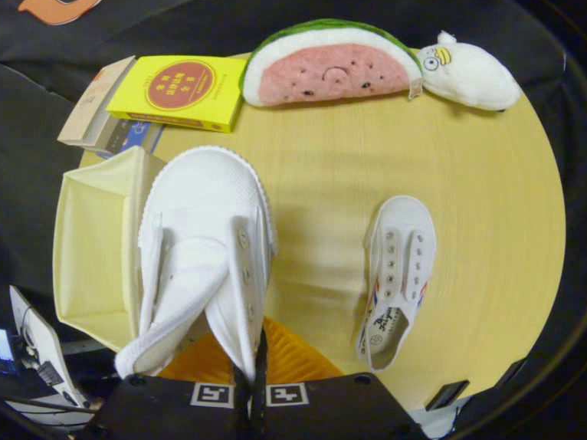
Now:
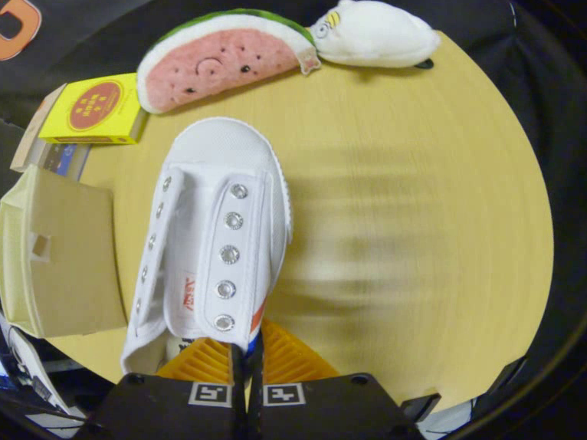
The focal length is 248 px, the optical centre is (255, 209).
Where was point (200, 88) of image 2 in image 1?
[319, 93]
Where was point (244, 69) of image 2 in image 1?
[365, 85]
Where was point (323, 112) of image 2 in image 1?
[423, 138]
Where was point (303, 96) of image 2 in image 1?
[407, 120]
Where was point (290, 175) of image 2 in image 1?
[399, 192]
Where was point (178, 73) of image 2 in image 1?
[303, 74]
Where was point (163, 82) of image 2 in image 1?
[284, 79]
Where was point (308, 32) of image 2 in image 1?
[419, 62]
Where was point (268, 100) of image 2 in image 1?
[376, 116]
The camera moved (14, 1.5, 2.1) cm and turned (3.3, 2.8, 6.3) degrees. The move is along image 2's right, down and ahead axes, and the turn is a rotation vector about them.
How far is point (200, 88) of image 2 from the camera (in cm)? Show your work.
In image 1: (319, 93)
Lens distortion: too large to triangulate
Depth by eye ≈ 31.5 cm
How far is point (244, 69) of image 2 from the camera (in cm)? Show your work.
In image 1: (365, 85)
Lens distortion: too large to triangulate
Depth by eye ≈ 29.3 cm
